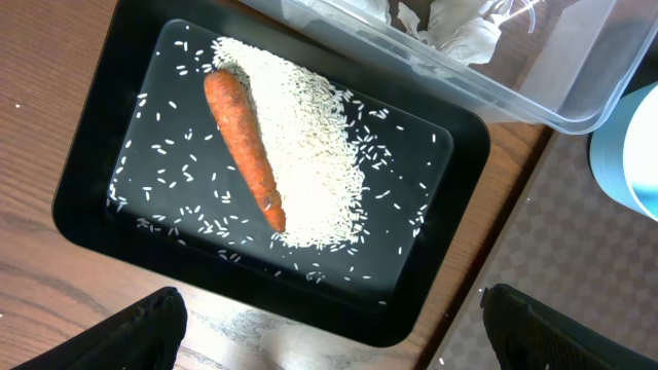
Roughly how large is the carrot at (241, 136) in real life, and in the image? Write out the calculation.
Actual size ≈ 12.8 cm
Edges: (216, 72), (280, 231)
Size in the image = sqrt((280 - 216)^2 + (231 - 72)^2) = 171 px
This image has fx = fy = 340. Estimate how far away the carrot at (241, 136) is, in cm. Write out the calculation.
Distance from the camera = focal length * actual size / size in the image = 340 * 12.8 / 171 = 25.5 cm
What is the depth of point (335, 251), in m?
0.281
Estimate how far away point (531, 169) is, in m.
0.287
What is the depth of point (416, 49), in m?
0.179
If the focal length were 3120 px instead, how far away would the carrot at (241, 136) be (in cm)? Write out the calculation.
Distance from the camera = focal length * actual size / size in the image = 3120 * 12.8 / 171 = 233.5 cm
